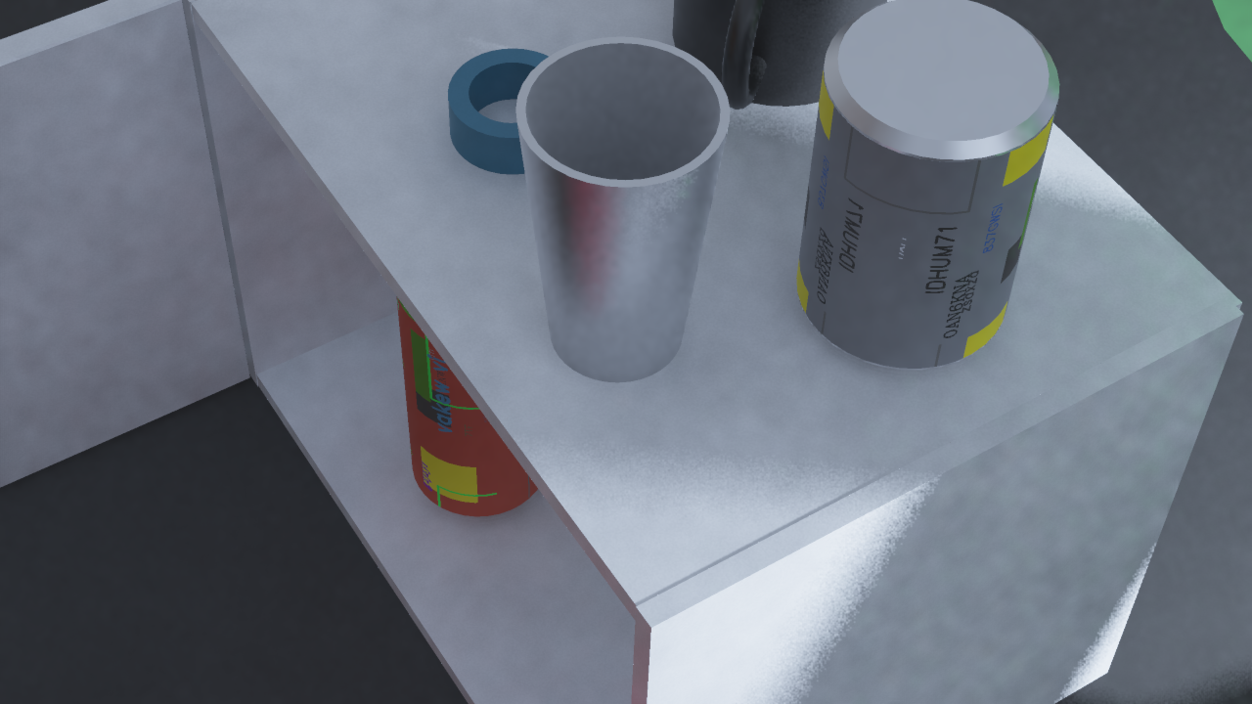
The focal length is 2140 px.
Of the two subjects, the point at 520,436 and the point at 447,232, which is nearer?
the point at 520,436

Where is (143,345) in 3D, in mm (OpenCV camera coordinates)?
(-219, -3, 974)

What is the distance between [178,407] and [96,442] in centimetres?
4.2

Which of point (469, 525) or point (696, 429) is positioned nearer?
point (696, 429)

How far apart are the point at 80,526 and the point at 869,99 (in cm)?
48.1

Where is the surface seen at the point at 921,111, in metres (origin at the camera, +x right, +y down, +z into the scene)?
(0.091, -0.074, 0.657)

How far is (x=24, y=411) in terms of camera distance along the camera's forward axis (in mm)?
961

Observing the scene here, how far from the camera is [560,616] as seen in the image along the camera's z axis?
0.943 m

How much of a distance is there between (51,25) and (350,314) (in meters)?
0.245

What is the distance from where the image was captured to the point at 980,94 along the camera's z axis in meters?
0.663

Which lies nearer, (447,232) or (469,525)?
(447,232)

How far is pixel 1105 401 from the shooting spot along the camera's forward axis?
0.739 meters

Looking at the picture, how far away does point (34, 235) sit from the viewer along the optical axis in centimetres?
89.0

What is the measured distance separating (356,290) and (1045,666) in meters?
0.367

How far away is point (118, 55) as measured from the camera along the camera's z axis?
848 mm

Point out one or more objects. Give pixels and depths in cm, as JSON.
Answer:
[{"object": "cup", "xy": [620, 228], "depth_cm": 65.6}]

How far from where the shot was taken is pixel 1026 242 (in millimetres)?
773

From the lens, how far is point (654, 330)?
0.708m
